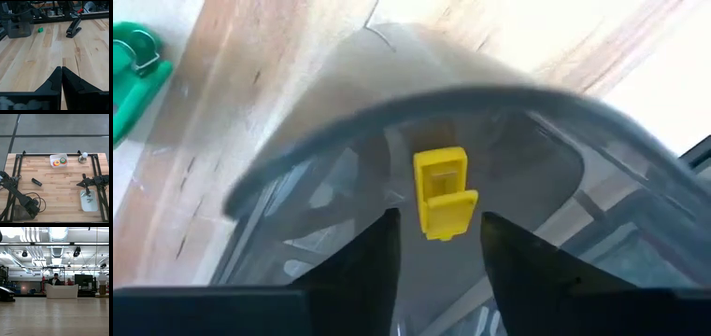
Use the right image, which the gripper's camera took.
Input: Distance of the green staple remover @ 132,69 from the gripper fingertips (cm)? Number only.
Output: 10.5
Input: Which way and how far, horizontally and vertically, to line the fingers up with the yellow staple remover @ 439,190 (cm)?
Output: 0.1 to the left, 1.0 up
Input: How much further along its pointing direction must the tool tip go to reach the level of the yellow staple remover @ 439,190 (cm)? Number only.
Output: 0.7
